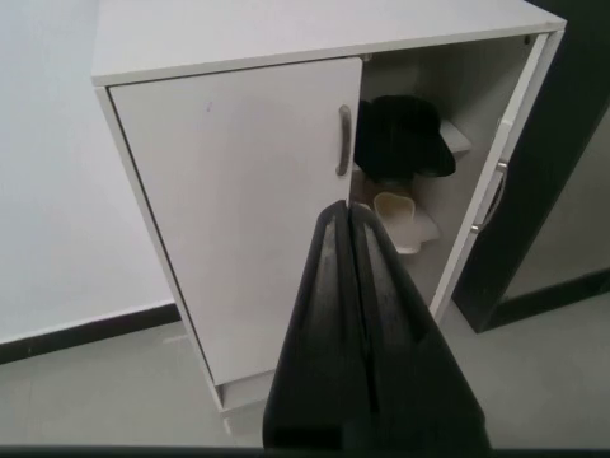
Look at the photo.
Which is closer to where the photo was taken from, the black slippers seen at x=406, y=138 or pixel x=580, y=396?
The black slippers seen at x=406, y=138.

